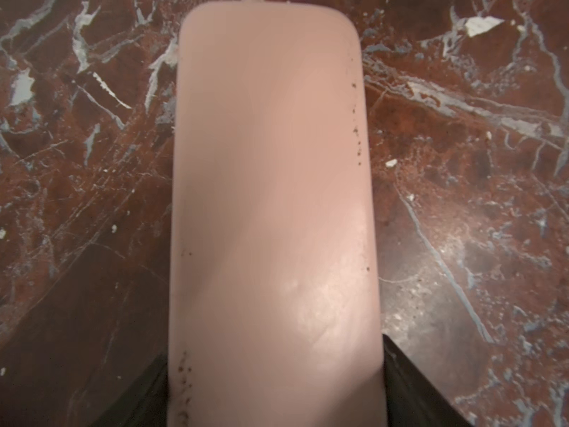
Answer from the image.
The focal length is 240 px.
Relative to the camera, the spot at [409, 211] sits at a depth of 11.0 cm.
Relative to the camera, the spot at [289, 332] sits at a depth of 7.5 cm.
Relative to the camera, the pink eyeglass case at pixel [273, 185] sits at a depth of 8.3 cm.
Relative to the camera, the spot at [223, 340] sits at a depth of 7.4 cm.
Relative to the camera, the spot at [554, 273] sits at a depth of 10.2 cm.
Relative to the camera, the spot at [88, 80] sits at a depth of 13.3 cm.
